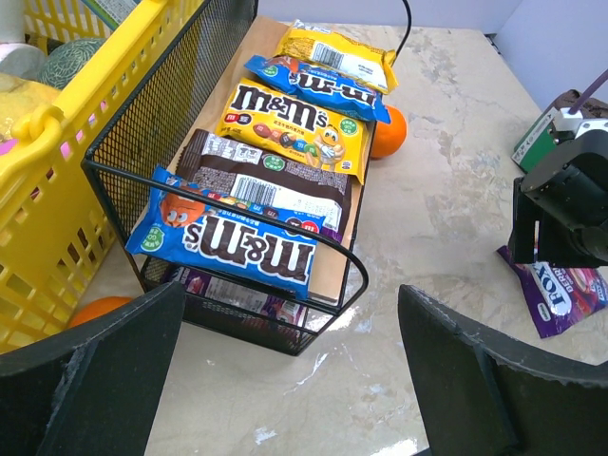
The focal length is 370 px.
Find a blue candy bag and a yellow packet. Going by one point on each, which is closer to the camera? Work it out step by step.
Blue candy bag: at (319, 85), depth ≈ 33.1 cm
Yellow packet: at (262, 118), depth ≈ 29.8 cm
Depths: 29.8 < 33.1
Answer: yellow packet
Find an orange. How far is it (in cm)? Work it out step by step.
Pixel: (389, 137)
Edges: (385, 156), (396, 108)
Span in pixels = √((396 − 385)² + (156 − 108)²) = 49 px
Physical span ≈ 6.8 cm
Depth = focal length × physical span / span in pixels = 370 × 6.8 / 49 = 51.3 cm
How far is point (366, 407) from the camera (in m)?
0.39
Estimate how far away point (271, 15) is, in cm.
66.7
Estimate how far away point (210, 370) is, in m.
0.37
